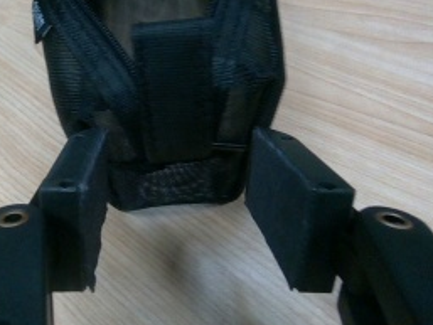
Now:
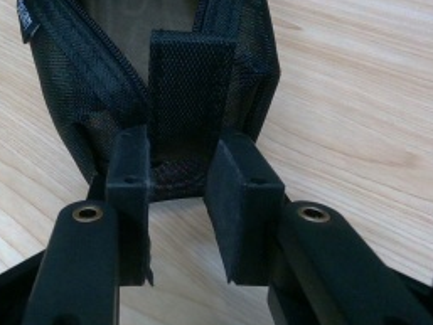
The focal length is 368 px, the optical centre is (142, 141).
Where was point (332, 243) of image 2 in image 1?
on the gripper
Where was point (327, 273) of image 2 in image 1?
on the gripper
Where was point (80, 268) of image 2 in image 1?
on the gripper
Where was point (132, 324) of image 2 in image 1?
out of view
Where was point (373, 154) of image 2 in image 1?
out of view
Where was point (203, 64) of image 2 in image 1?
moved
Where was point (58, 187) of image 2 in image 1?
out of view
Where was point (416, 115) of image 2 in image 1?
out of view
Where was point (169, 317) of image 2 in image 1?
out of view
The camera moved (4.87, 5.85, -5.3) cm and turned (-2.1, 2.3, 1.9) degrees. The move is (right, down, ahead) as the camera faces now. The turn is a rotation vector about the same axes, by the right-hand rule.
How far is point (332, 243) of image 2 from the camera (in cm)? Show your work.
Match in image 1: it moves with the camera, so can't triangulate
Depth ≈ 6.3 cm
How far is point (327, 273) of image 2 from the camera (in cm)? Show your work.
Match in image 1: it moves with the camera, so can't triangulate
Depth ≈ 5.6 cm
